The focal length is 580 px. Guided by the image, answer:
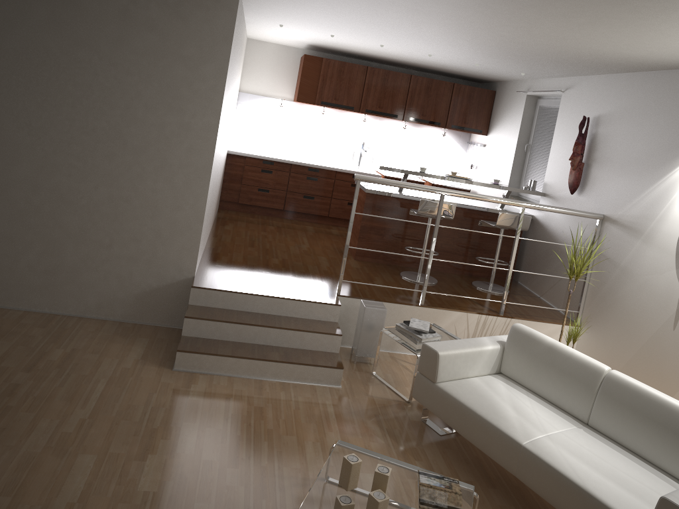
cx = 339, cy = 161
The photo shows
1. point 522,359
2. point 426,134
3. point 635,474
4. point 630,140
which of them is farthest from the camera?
point 426,134

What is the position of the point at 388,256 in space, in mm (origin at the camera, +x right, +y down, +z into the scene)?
(533, 1041, 6346)

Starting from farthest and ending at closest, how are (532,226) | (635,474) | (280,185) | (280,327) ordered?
(280,185)
(532,226)
(280,327)
(635,474)

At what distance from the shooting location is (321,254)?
6261mm

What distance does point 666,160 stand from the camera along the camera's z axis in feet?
15.1

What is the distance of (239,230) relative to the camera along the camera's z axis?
22.0 feet

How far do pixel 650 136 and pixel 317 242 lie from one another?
143 inches

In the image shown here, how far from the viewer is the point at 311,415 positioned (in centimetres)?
381

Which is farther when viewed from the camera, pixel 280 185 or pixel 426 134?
pixel 426 134

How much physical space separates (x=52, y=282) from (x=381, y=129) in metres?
5.08

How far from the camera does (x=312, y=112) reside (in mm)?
8383

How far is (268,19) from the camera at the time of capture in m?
5.96

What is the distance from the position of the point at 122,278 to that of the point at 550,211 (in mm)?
3708

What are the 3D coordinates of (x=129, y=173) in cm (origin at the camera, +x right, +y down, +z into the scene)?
(-167, 9, 463)

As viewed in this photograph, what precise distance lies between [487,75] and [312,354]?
4.59m

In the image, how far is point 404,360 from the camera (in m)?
4.96

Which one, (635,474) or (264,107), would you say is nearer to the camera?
(635,474)

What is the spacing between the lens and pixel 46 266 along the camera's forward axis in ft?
15.1

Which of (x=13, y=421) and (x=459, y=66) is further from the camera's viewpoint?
(x=459, y=66)

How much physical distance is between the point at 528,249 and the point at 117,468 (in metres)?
4.84

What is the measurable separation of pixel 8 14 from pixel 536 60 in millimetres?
4508

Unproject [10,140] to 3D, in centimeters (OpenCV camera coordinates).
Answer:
(-254, -17, 448)

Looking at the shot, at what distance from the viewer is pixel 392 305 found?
506cm
